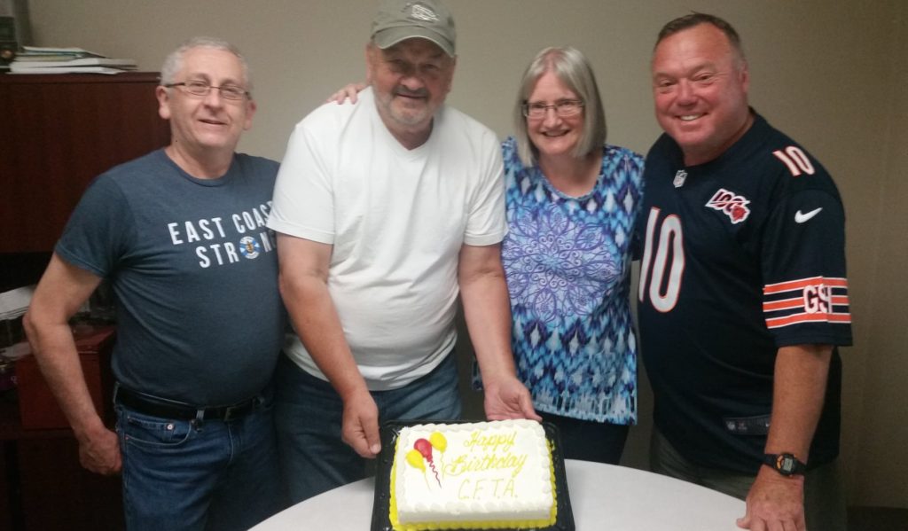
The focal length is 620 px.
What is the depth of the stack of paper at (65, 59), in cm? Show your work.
Opposite edges: (7, 65), (137, 65)
True span: about 40.1 cm
Span in the image = 137 - 7 = 130 px
Distance from the camera = focal length * true span / span in the image = 620 * 40.1 / 130 = 191.2 cm
